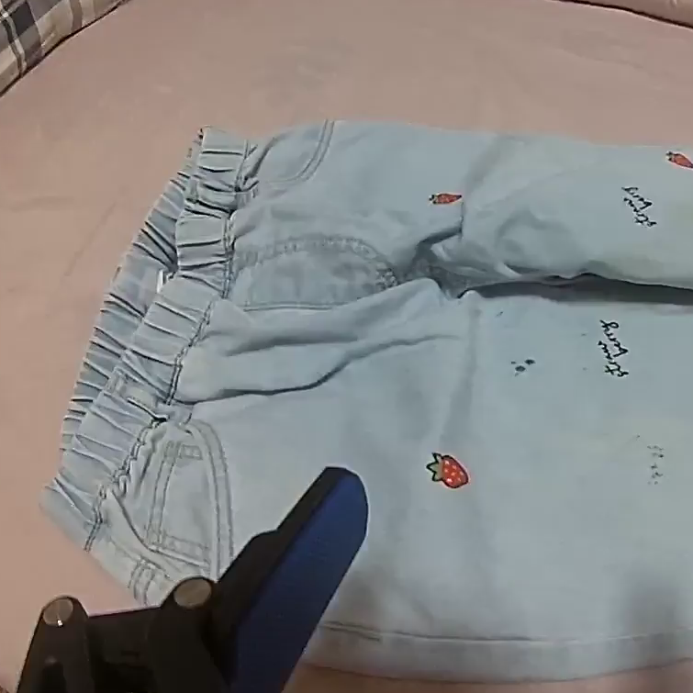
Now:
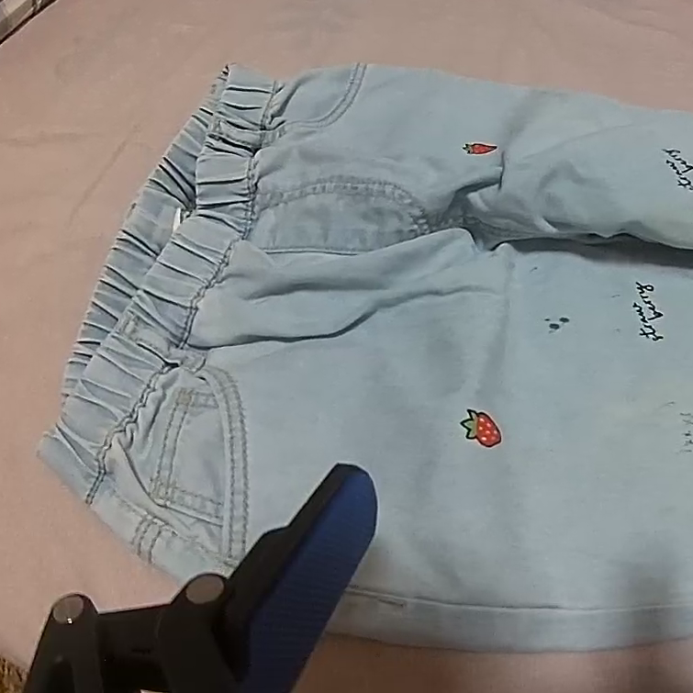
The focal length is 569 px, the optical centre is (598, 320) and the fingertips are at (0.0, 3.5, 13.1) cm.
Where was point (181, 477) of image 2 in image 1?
[171, 525]
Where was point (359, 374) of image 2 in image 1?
[334, 423]
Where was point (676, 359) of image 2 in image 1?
[642, 393]
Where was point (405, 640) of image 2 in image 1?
[386, 672]
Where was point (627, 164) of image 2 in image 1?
[585, 206]
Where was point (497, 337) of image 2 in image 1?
[463, 382]
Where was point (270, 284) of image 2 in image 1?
[248, 340]
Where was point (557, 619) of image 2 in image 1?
[534, 650]
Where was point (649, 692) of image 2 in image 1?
out of view
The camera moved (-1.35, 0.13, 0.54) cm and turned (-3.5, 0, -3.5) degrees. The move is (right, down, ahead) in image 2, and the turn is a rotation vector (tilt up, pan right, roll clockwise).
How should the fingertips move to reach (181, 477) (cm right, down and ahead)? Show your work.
In image 1: (171, 525)
Lens distortion: too large to triangulate
Depth ≈ 13.5 cm
Right of the camera ≈ -12.8 cm
Down from the camera ≈ 4.8 cm
From the fingertips = (right, down, depth) − fingertips = (-12.8, 4.8, 13.5) − (0.0, 3.5, 13.1) = (-12.8, 1.3, 0.4) cm
Between the fingers? no
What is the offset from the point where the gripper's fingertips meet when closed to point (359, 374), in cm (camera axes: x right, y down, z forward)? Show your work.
In image 1: (334, 423)
Lens distortion: too large to triangulate
Depth ≈ 16.8 cm
Right of the camera ≈ -7.6 cm
Down from the camera ≈ 1.7 cm
From the fingertips = (right, down, depth) − fingertips = (-7.6, 1.7, 16.8) − (0.0, 3.5, 13.1) = (-7.6, -1.8, 3.7) cm
Between the fingers? no
